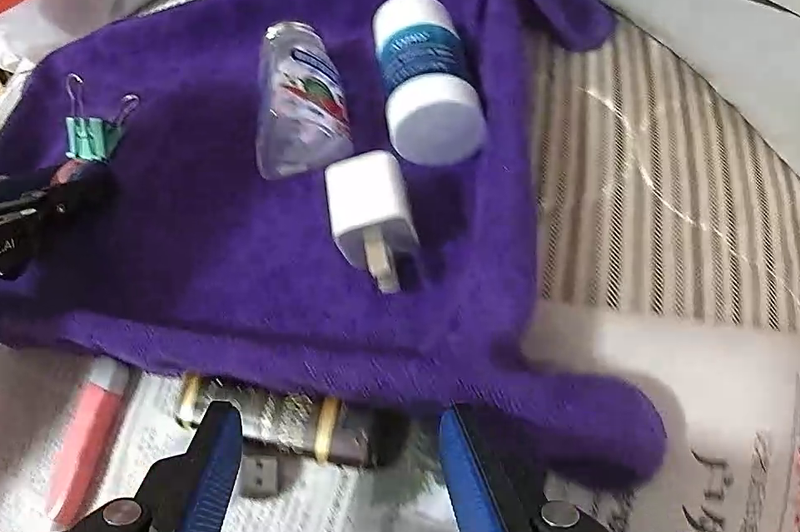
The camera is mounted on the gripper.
Is the purple towel at (216, 269) located up or down from the white plug, as seen in the picture?

Down

If the robot picked up the purple towel at (216, 269), would it need to carry it left or right to reach the white plug?

Right

Looking at the gripper camera image, is the white plug narrower than 1.2 centimetres? Return a boolean.

False

